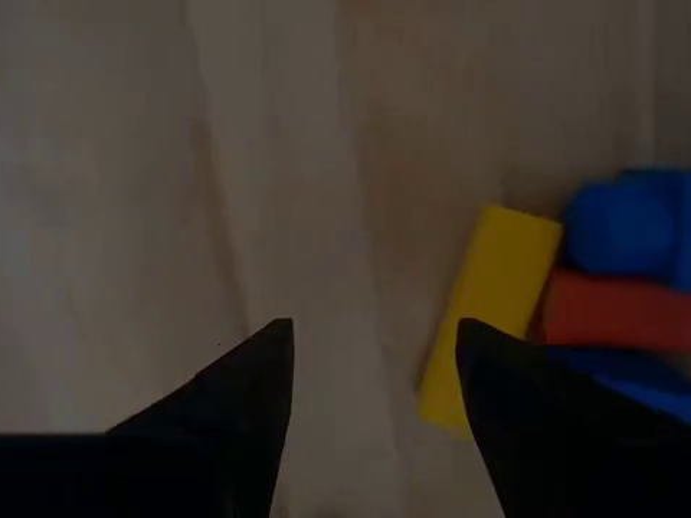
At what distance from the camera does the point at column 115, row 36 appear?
roughly 6.2in
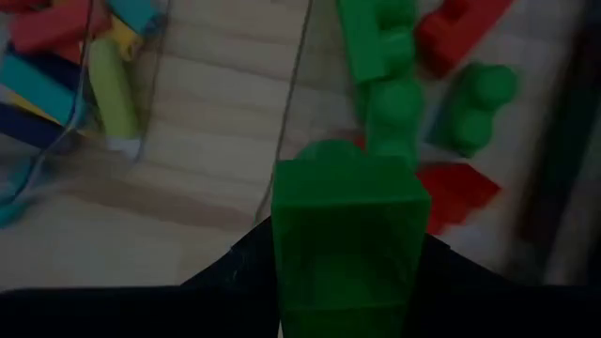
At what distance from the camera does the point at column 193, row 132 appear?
roughly 10.4in
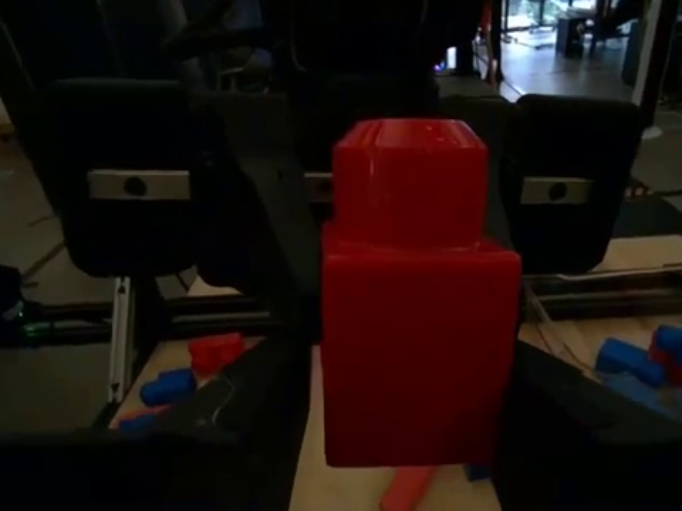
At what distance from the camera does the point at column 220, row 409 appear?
roughly 2.5in
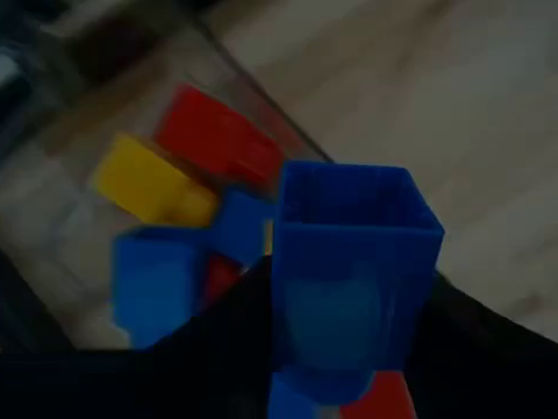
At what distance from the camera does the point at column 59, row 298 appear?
roughly 9.3in
